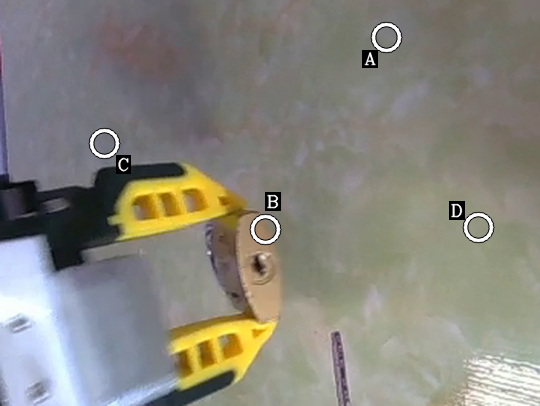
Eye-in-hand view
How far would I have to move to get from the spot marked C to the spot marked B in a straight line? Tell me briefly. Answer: Best guess: 273 mm.
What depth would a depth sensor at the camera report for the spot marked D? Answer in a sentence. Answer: The spot marked D sits about 228 mm away.
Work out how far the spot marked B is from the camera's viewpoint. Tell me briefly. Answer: Looks like 255 mm.
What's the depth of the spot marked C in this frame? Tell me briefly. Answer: 491 mm from the camera.
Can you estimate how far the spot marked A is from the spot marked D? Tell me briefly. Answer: ~94 mm
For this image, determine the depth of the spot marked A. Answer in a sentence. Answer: I'd estimate 261 mm.
